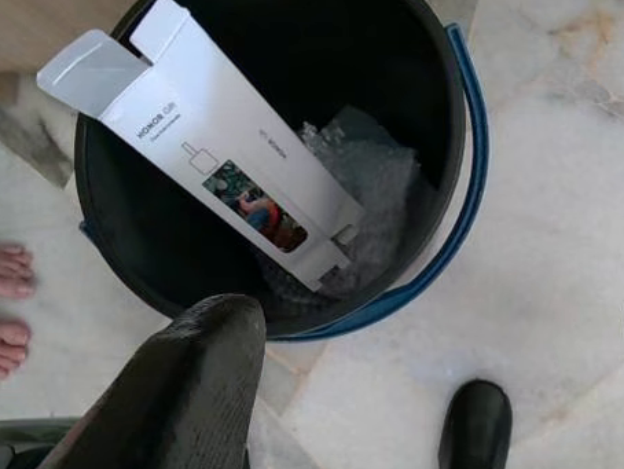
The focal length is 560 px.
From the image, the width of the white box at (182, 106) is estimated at 10.5 centimeters.
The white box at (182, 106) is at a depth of 42.8 centimeters.
